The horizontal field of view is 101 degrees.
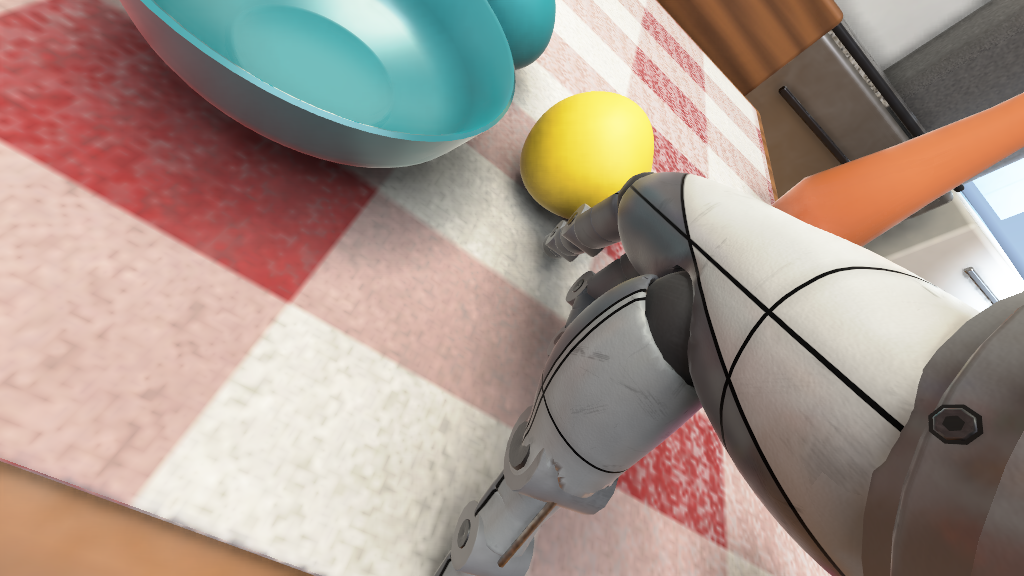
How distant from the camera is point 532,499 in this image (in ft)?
0.357

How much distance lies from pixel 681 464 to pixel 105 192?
0.263 m

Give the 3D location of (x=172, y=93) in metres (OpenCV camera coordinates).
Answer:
(-0.122, -0.070, 0.153)

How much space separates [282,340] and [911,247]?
1.663 m

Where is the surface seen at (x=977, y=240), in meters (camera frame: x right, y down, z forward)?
(1.274, -0.130, 1.165)

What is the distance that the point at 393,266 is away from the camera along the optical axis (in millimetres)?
175

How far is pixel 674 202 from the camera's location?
4.00 inches

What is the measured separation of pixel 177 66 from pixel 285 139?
3.3 centimetres

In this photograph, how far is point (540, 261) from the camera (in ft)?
0.749

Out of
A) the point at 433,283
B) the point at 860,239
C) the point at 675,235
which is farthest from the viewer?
the point at 860,239

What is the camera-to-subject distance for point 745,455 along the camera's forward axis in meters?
0.063

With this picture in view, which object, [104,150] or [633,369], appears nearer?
[633,369]

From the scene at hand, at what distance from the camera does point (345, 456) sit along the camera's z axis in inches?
5.34

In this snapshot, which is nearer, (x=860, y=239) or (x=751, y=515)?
(x=751, y=515)

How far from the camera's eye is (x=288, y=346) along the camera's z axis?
14.0 cm

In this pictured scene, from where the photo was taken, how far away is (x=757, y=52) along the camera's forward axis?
65.6 cm

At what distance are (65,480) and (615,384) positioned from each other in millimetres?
130

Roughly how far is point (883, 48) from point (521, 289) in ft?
5.555

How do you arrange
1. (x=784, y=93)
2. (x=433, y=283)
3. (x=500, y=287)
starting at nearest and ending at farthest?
(x=433, y=283)
(x=500, y=287)
(x=784, y=93)

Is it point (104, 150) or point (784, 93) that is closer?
point (104, 150)

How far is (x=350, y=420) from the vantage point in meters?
0.141

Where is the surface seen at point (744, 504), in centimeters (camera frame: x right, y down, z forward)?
(13.1, 12.2, 24.1)

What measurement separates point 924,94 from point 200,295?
1.749 m
